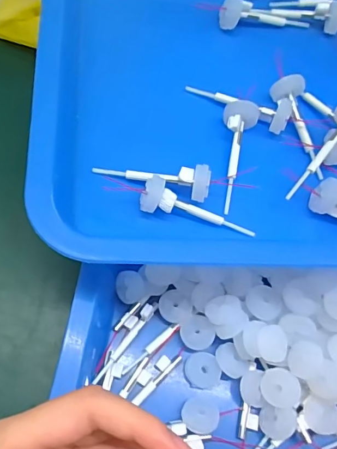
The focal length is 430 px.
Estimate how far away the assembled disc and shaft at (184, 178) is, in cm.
24.5
